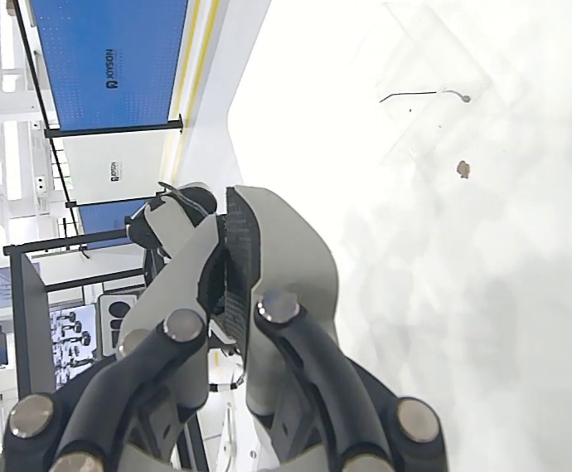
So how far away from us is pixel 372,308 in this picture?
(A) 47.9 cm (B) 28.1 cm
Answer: A
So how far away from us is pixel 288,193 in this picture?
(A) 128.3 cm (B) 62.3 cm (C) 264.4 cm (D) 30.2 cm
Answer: B
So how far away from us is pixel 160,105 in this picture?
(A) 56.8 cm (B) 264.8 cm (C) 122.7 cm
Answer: B
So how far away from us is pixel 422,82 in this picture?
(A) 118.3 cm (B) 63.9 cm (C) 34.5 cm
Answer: C
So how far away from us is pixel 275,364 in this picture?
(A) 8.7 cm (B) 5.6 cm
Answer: A
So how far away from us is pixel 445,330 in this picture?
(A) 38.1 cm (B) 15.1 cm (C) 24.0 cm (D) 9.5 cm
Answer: A
